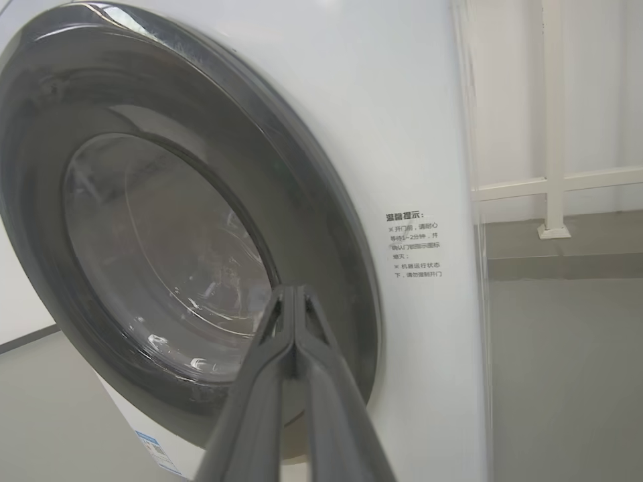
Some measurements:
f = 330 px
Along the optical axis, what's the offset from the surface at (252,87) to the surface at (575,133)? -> It's 0.798 m deeper.
